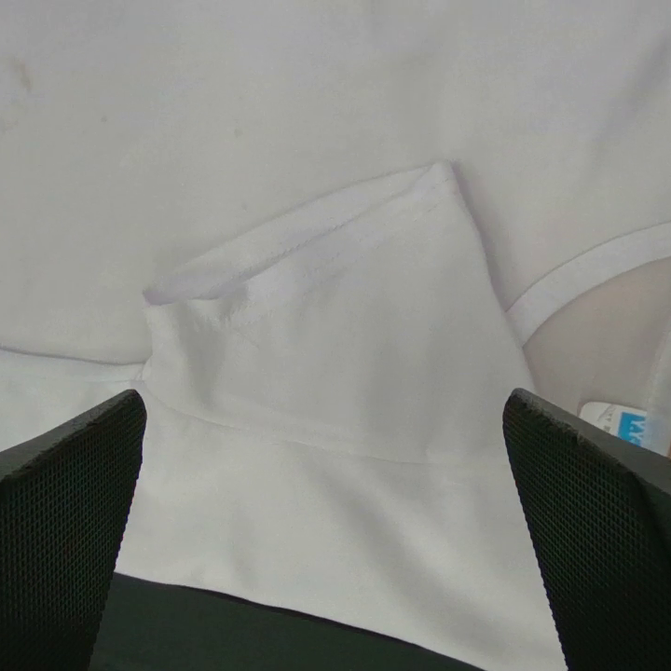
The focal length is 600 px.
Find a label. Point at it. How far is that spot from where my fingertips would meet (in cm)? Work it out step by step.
Where the fingertips would meet: at (328, 402), depth ≈ 14.9 cm
Label: at (618, 416), depth ≈ 25.4 cm
Ahead = object depth - fingertip depth = 25.4 - 14.9 = 10.5 cm
Right of the fingertips ≈ 12.3 cm
Down from the fingertips ≈ 1.8 cm
Straight-line distance = sqrt(ahead^2 + right^2 + down^2) = sqrt(10.5^2 + 12.3^2 + 1.8^2) = 16.3 cm
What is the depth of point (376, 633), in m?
0.275
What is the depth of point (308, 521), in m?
0.280
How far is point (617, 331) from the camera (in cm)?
25.4
